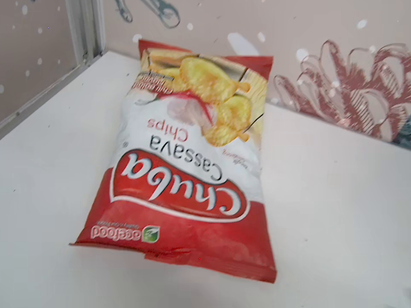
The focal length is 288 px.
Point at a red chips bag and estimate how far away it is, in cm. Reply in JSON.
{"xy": [185, 171], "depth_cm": 28.3}
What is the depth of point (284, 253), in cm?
29.3
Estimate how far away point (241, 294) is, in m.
0.259
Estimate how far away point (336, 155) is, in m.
0.404
